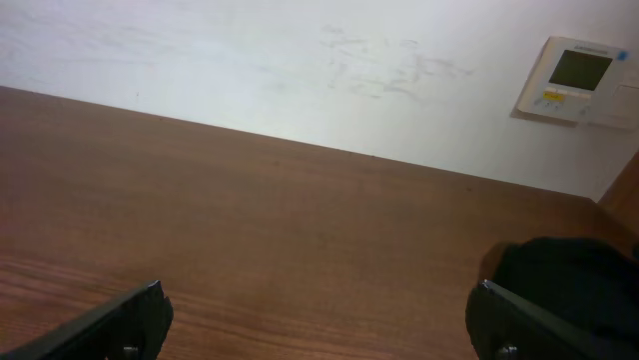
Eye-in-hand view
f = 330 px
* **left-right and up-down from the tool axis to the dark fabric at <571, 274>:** 26.5 cm to the right and 15.8 cm down.
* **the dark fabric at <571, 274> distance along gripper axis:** 19.3 cm.
